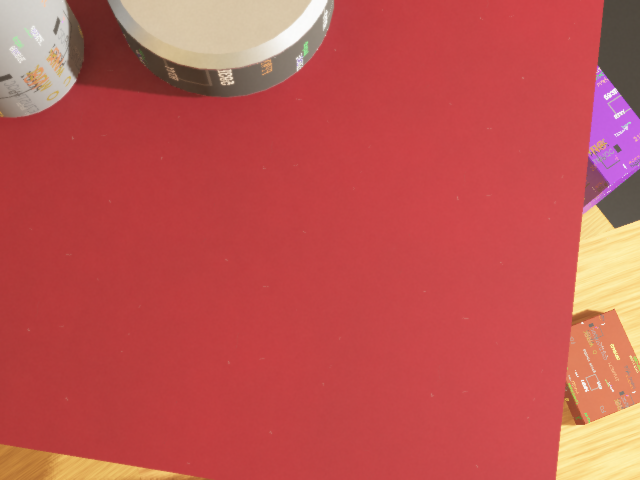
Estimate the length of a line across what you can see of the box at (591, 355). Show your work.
Physical size ≈ 8.5 cm
Opposite edges: (579, 323), (614, 412)
Size in the image = √((614 - 579)² + (412 - 323)²) = 96 px
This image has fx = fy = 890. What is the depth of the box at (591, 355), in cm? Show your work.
Depth = focal length · physical size / size in the image = 890 · 8.5 / 96 = 78.8 cm
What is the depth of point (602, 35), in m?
1.735
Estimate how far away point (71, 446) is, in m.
0.316
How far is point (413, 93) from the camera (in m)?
0.345
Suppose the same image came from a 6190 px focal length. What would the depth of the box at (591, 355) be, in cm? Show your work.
Depth = focal length · physical size / size in the image = 6190 · 8.5 / 96 = 548.1 cm
